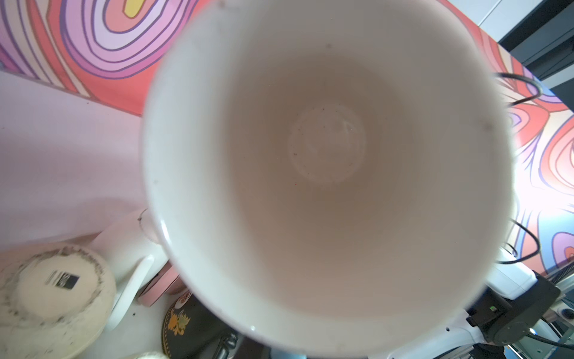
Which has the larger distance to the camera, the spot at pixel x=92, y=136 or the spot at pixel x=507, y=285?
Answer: The spot at pixel x=92, y=136
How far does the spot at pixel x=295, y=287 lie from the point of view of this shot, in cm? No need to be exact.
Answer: 8 centimetres
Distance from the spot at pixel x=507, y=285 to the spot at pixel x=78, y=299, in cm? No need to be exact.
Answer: 53 centimetres
